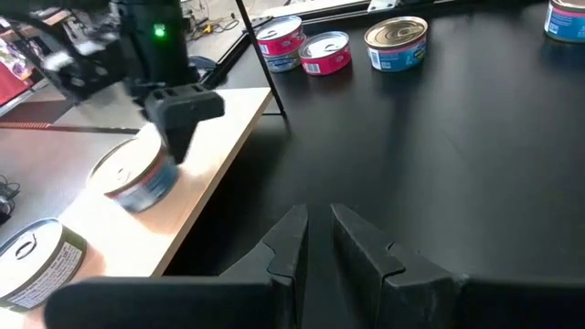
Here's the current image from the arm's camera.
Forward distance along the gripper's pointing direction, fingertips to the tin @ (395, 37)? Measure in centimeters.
Close to 37.1 centimeters.
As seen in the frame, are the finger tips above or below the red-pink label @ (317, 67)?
In the frame, the finger tips are below the red-pink label @ (317, 67).
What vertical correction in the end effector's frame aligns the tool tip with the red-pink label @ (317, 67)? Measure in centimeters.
You'd move 4.5 centimeters up.
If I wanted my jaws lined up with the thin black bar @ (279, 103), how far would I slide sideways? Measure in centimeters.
It's 3.4 centimeters to the left.
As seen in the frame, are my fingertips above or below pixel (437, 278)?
In the frame, the fingertips are above pixel (437, 278).
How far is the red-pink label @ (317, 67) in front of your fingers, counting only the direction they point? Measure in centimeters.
42.0 centimeters forward.
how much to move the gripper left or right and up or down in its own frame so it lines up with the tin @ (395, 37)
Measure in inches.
Move 5.3 inches to the right and 3.4 inches up.
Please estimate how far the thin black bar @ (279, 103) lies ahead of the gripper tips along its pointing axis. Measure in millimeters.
Something like 350 millimeters.
